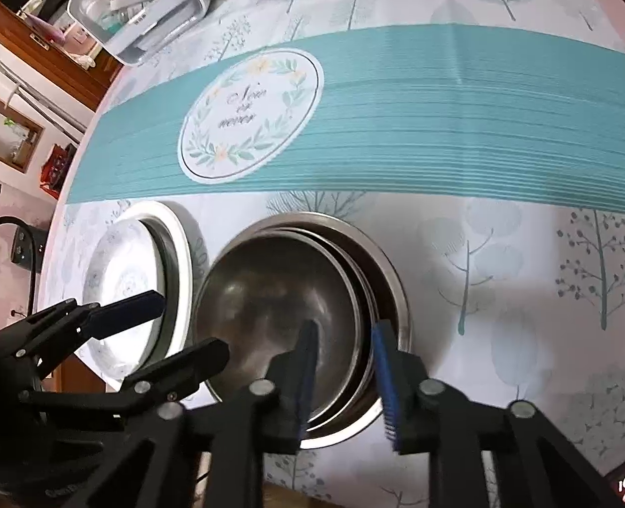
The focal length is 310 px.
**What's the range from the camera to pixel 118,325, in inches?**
Roughly 6.2in.

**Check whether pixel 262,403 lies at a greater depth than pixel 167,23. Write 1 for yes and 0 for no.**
0

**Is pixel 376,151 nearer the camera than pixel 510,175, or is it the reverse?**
Pixel 510,175 is in front.

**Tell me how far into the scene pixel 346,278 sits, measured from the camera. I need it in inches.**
The depth is 6.0in.

